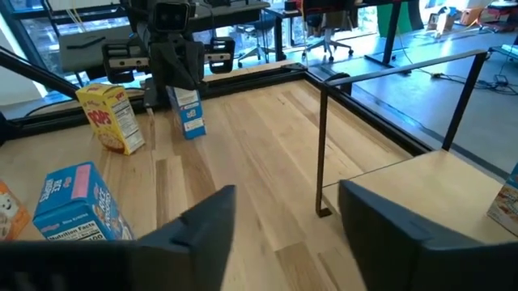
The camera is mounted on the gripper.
Input: the move, not forward, that aims the claw at the blue cereal box at (78, 215)?
Output: left by 17.1 cm / down by 7.9 cm
Input: Up or down from the gripper's aim in the wrist cam: how far to the orange cardboard cereal box at (14, 217)?
Output: down by 15.8 cm
Input: Is the gripper going to be short of the orange cardboard cereal box at (14, 217) even after moving 30 cm in the direction it points?
Output: no
Input: Where is the orange cardboard cereal box at (14, 217) left-right relative to the gripper fingers, and how far?
Output: left by 34.8 cm
Input: Checking: how far is the blue cereal box at (78, 215) from my camera right now?
Output: 22.4 cm
Input: Left or right of the claw is the yellow box at (103, 98)?
Output: left
Input: Fingertips to the blue carton at (184, 98), what's the distance?
Output: 41.4 cm
